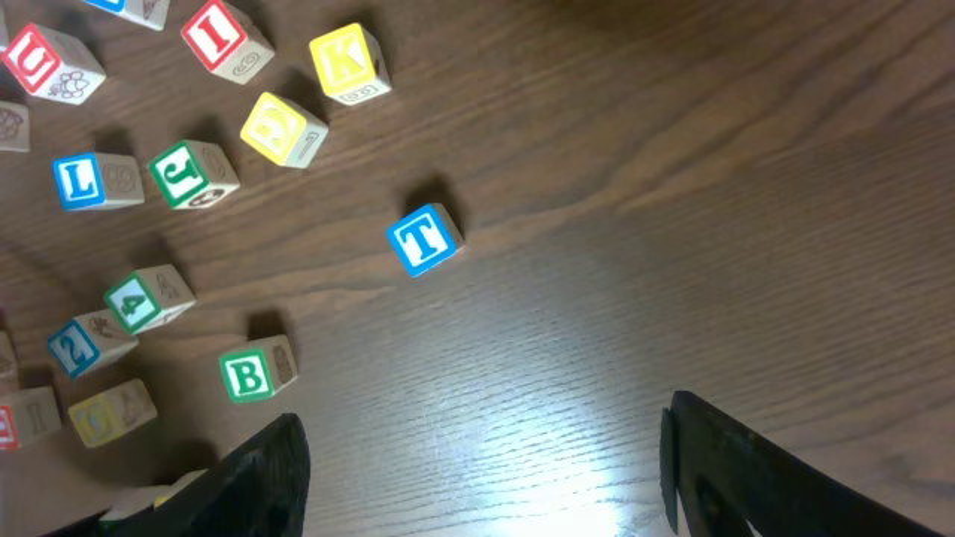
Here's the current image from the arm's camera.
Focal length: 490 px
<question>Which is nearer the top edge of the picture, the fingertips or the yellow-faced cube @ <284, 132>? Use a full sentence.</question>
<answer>The yellow-faced cube @ <284, 132> is closer to the top edge than the fingertips.</answer>
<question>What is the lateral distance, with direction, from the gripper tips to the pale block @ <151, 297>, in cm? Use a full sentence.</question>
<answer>Measured left/right from the fingertips, the pale block @ <151, 297> sits 19.5 cm to the left.</answer>
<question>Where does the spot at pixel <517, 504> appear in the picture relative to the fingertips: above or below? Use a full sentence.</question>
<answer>The spot at pixel <517, 504> appears below the fingertips in the picture.</answer>
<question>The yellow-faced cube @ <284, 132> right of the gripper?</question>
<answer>No</answer>
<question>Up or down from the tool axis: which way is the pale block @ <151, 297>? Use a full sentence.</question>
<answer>For pointing at the pale block @ <151, 297>, the required vertical shift in gripper coordinates is down.</answer>
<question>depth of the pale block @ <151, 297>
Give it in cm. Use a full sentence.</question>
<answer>The distance between the lens and the pale block @ <151, 297> is 28.9 cm.</answer>
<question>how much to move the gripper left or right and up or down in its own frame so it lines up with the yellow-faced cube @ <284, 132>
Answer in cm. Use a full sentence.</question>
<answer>Aligning the claw with the yellow-faced cube @ <284, 132> in the tool frame takes 10.4 cm to the left and 2.8 cm up.</answer>
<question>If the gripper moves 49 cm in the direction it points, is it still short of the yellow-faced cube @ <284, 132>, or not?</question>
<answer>No</answer>
